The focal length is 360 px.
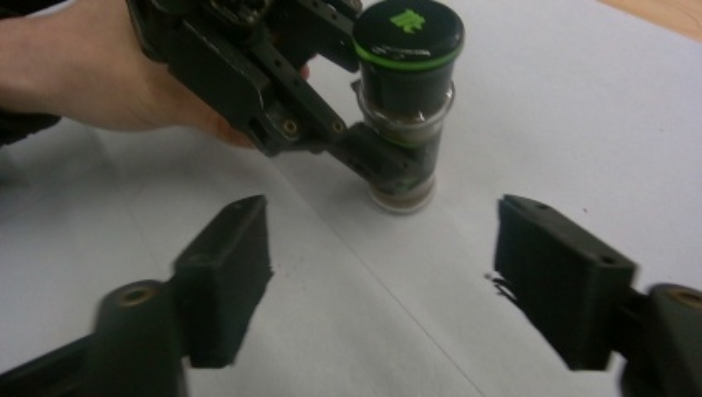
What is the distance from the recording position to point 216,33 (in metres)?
0.123

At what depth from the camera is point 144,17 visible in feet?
0.414

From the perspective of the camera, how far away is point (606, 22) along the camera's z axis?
286mm

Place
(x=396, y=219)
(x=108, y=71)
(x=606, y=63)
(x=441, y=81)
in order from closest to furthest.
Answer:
1. (x=441, y=81)
2. (x=108, y=71)
3. (x=396, y=219)
4. (x=606, y=63)

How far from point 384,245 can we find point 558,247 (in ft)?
0.423

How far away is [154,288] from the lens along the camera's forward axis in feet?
0.225

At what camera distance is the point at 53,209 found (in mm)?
232

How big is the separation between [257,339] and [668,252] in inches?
8.57

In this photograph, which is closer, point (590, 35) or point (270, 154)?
point (270, 154)

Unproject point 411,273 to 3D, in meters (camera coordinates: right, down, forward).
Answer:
(0.033, 0.040, 0.192)

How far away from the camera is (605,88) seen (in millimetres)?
250

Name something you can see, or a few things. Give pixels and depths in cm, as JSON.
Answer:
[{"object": "black lid", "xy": [408, 33], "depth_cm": 12.7}]

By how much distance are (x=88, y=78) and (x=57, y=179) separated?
0.430ft

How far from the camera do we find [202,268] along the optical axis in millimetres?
69

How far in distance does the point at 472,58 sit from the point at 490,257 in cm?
16.5

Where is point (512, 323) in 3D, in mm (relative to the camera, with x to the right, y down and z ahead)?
(79, 61, 175)

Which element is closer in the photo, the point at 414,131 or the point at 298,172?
the point at 414,131

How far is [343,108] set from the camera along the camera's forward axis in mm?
261
